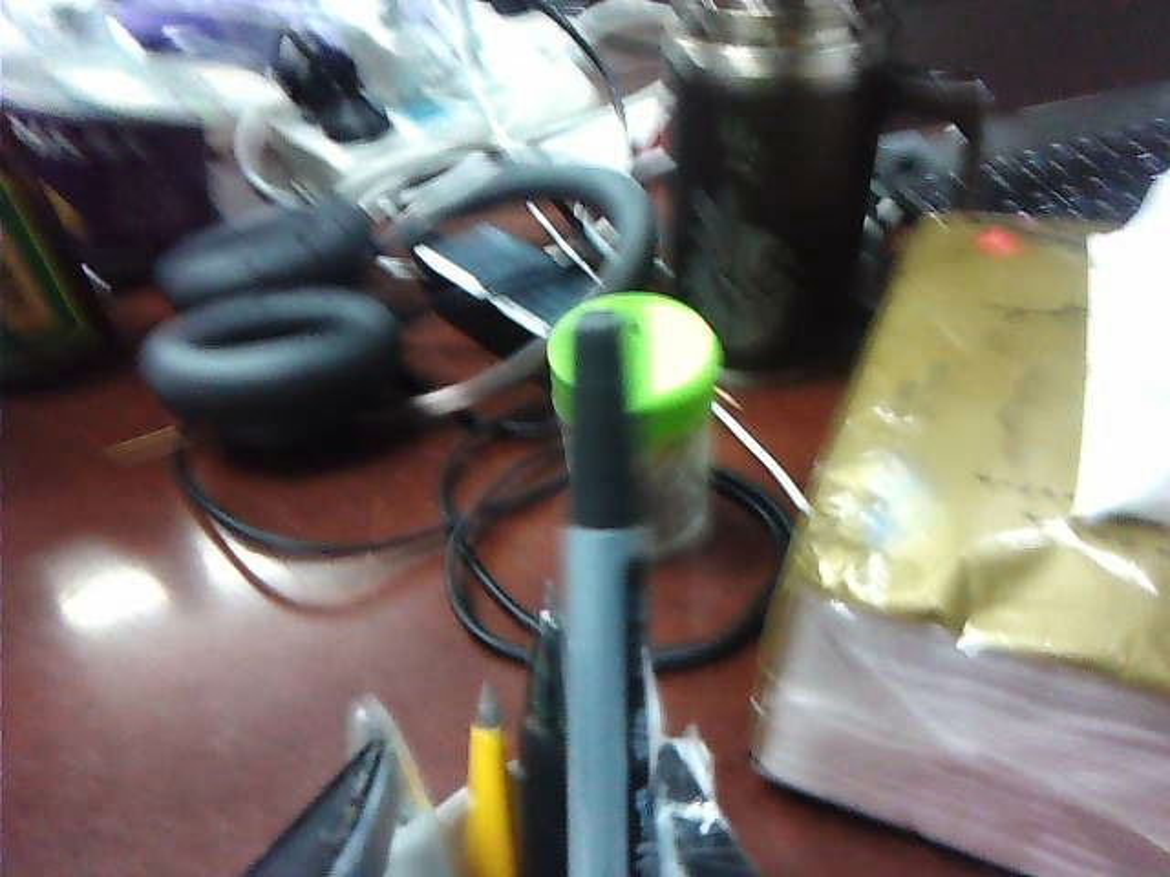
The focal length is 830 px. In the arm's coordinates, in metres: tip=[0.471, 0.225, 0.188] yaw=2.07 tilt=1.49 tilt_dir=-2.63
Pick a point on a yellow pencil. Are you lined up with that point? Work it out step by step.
Yellow pencil: at (485, 786)
Where the gripper would land if it went straight down: (548, 872)
Offset right in the image ≈ -0.009 m
Offset up in the image ≈ 0.008 m
Image right, in the arm's axes = (cos(yaw), sin(yaw)) = (cos(2.07), sin(2.07)) = (-0.479, 0.878)
Image up, in the arm's axes = (-sin(yaw), cos(yaw)) = (-0.878, -0.479)
Move = offset right × image right + offset up × image up = -0.009 × (-0.479, 0.878) + 0.008 × (-0.878, -0.479) = (-0.003, -0.012) m
New position = tip + move = (0.471, 0.225) + (-0.003, -0.012) = (0.468, 0.213) m
Length of the move = √((-0.003)² + (-0.012)²) = 0.012 m
Lined up (within 0.02 m)? 0.012 < 0.02, so yes
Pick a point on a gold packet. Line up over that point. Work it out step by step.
Gold packet: at (969, 421)
Where the gripper would land if it went straight down: (548, 872)
Offset right in the image ≈ 0.091 m
Offset up in the image ≈ 0.106 m
Image right, in the arm's axes = (cos(yaw), sin(yaw)) = (cos(2.07), sin(2.07)) = (-0.479, 0.878)
Image up, in the arm's axes = (-sin(yaw), cos(yaw)) = (-0.878, -0.479)
Move = offset right × image right + offset up × image up = 0.091 × (-0.479, 0.878) + 0.106 × (-0.878, -0.479) = (-0.137, 0.029) m
New position = tip + move = (0.471, 0.225) + (-0.137, 0.029) = (0.334, 0.254) m
Length of the move = √((-0.137)² + 0.029²) = 0.140 m
Already lined up (within 0.02 m)? 0.140 ≥ 0.02, so no
